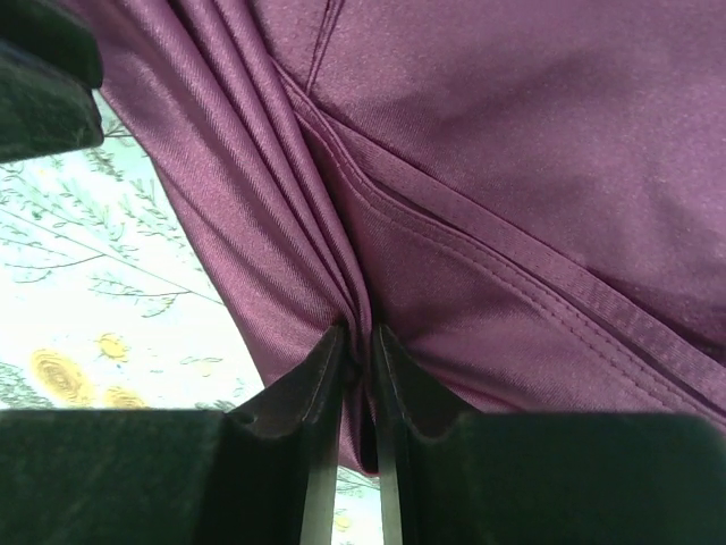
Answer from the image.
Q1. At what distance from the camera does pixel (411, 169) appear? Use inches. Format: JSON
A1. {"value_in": 4.8}

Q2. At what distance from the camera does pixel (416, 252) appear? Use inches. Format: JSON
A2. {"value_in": 5.1}

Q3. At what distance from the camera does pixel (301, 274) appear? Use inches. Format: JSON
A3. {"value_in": 5.6}

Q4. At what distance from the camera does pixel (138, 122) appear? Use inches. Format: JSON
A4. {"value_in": 5.3}

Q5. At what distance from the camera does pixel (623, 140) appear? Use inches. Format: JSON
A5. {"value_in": 4.0}

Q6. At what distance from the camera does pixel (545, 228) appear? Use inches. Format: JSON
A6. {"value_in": 4.7}

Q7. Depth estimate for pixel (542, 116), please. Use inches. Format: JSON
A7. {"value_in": 4.2}

